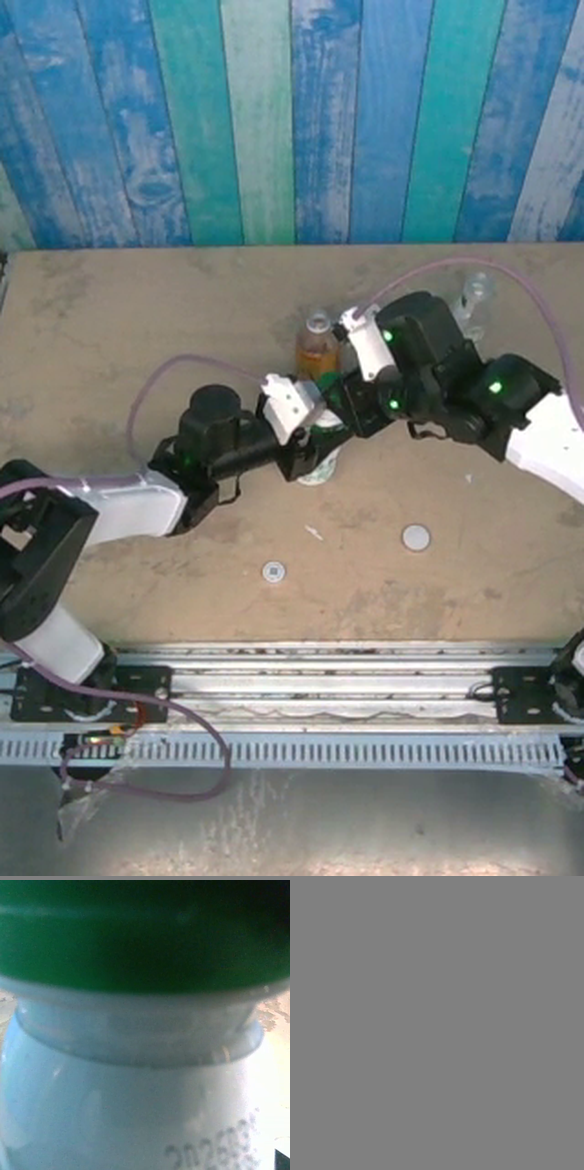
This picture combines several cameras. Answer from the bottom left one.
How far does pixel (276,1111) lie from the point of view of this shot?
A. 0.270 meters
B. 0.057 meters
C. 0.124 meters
A
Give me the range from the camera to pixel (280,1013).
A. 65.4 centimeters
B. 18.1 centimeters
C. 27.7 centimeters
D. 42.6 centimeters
D
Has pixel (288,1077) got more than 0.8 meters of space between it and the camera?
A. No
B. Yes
A
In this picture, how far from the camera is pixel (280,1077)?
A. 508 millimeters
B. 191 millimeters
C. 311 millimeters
C
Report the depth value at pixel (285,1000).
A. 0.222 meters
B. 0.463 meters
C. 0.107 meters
B
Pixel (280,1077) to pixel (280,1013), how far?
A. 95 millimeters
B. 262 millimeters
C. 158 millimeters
C
